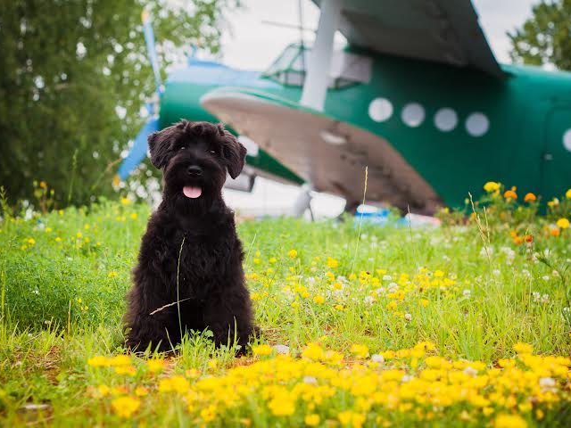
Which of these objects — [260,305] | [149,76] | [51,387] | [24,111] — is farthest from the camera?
[149,76]

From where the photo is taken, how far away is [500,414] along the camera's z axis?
217 cm

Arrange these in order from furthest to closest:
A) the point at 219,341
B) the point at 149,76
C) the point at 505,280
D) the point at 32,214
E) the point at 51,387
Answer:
the point at 149,76 > the point at 32,214 > the point at 505,280 > the point at 219,341 > the point at 51,387

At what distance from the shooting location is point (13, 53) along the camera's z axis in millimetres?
13791

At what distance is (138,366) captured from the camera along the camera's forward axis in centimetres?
286

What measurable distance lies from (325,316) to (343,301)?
0.22m

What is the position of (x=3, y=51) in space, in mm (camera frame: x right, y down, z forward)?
(-5989, -3454, 13698)

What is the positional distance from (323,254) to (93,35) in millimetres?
12617

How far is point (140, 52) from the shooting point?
751 inches

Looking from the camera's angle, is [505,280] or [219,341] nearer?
[219,341]

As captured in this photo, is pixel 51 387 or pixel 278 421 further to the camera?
pixel 51 387

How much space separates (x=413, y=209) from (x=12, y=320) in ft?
27.2

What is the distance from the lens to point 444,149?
9928 mm

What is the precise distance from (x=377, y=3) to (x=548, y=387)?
287 inches

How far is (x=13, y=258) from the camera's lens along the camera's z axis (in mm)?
4572

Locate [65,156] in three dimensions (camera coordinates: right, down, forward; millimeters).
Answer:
(-4920, -1288, 14441)

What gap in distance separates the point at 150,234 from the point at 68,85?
12.6 m

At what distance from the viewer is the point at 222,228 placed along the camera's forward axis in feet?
11.1

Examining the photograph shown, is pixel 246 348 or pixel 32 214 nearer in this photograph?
pixel 246 348

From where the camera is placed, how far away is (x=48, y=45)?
14310 mm

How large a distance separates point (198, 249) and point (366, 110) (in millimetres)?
7417

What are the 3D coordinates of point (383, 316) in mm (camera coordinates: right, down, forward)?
(585, 617, 3851)

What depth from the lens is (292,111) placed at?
338 inches
